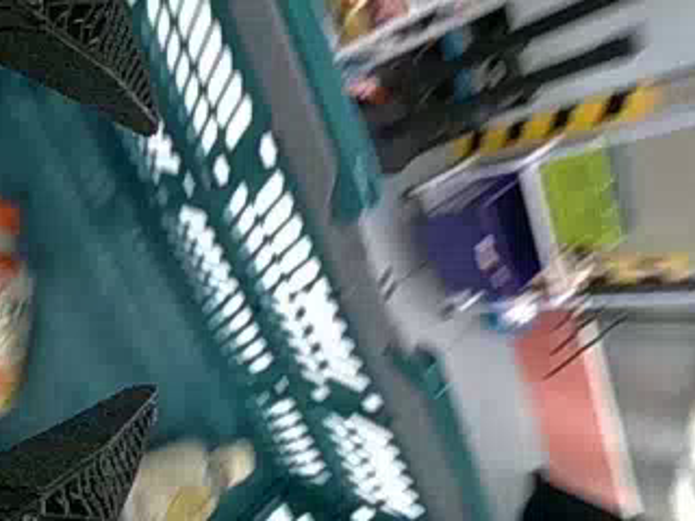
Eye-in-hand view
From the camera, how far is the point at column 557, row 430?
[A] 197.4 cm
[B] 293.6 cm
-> B
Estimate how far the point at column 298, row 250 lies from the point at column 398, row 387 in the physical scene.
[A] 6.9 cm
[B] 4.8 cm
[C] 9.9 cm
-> C
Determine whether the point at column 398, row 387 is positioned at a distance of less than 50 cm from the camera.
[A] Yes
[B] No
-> A
